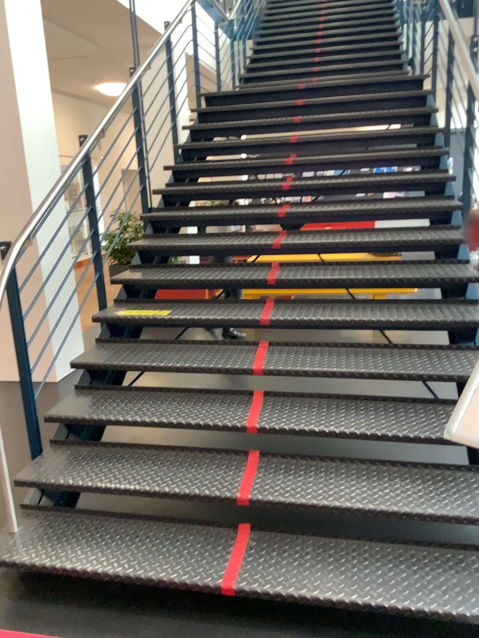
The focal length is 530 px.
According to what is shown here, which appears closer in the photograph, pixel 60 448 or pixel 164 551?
pixel 164 551

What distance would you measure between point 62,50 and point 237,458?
12.4 feet

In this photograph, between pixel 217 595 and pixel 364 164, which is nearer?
pixel 217 595

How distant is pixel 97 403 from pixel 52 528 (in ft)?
2.09

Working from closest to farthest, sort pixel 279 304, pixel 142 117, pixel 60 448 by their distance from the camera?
pixel 60 448, pixel 279 304, pixel 142 117

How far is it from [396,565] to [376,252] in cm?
182

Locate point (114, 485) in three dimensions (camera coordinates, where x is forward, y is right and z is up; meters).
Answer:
(2.26, -0.53, -0.74)

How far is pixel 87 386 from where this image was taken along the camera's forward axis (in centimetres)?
288

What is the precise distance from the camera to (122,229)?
3572mm

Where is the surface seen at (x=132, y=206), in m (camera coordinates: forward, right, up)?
(3.81, -0.77, 0.76)

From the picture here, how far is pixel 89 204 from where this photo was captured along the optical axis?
310 cm

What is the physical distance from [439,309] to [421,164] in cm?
149

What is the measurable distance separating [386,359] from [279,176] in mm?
1944

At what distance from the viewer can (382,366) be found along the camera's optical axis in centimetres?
253

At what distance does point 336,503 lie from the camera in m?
2.01

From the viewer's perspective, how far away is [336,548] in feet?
6.61

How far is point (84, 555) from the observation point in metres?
2.05

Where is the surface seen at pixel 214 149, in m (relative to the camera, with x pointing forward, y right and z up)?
(4.34, -0.20, 1.33)

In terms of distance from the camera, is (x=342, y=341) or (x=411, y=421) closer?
(x=411, y=421)

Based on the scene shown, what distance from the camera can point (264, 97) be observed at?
4781mm

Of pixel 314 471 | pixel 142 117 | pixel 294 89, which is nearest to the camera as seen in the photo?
pixel 314 471

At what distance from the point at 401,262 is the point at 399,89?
2.14 metres

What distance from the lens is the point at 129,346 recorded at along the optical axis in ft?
9.79
